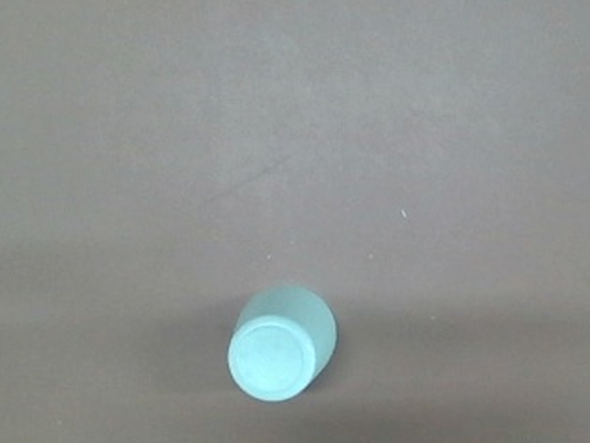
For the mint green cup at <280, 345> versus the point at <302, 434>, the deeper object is the point at <302, 434>.
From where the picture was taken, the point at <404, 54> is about fifty-two centimetres away.
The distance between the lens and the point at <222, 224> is fifty-four centimetres.
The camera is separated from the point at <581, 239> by fifty-one centimetres.
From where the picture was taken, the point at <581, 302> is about fifty-one centimetres away.
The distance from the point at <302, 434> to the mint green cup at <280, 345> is twelve centimetres.
